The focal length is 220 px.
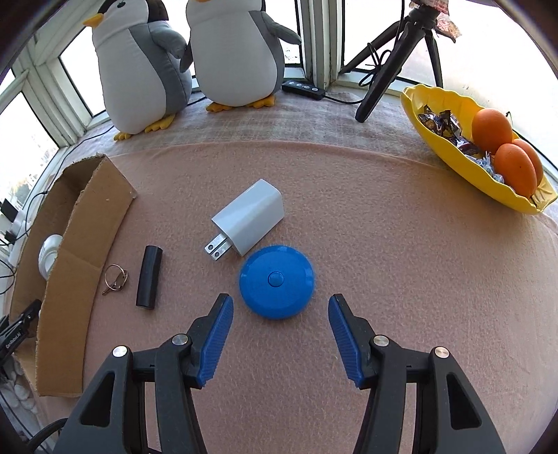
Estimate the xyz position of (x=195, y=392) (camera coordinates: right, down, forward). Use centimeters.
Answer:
(-6.0, 10.6, 11.9)

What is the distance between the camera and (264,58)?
19.4 centimetres

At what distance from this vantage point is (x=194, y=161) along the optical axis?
218 mm

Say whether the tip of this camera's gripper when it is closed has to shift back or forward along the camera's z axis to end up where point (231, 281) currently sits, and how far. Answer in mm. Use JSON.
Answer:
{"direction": "forward", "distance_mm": 24}

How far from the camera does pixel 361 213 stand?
6.57 inches

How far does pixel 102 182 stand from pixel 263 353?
0.21 meters

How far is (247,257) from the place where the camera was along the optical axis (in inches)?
6.31

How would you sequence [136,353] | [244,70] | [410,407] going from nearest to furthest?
[136,353] < [410,407] < [244,70]

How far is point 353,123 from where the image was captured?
0.22 metres

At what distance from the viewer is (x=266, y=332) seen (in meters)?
0.14

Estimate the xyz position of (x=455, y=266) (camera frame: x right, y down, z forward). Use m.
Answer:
(0.147, 0.020, 0.136)

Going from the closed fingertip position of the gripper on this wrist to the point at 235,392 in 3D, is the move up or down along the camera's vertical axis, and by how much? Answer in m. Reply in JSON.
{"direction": "down", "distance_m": 0.064}

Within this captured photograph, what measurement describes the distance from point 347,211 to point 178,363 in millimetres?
157

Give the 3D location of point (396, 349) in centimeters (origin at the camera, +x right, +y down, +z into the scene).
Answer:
(4.5, 4.1, 6.8)

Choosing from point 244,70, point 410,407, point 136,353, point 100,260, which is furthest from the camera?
point 244,70

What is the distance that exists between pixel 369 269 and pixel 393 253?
0.082 ft

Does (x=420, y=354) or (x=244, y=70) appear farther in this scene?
(x=244, y=70)

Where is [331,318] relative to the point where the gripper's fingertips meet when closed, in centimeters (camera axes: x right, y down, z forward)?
(2.6, 0.3, -2.2)

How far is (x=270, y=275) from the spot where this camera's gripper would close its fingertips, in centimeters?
1.9

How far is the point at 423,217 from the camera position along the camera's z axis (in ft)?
0.52

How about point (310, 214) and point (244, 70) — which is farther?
point (244, 70)

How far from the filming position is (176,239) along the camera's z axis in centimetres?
17.5

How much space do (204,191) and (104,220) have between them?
0.364ft

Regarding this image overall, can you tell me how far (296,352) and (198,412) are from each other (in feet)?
0.29

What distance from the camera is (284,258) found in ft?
0.47

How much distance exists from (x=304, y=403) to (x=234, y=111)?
338mm

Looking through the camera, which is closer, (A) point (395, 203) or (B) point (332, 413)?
(B) point (332, 413)
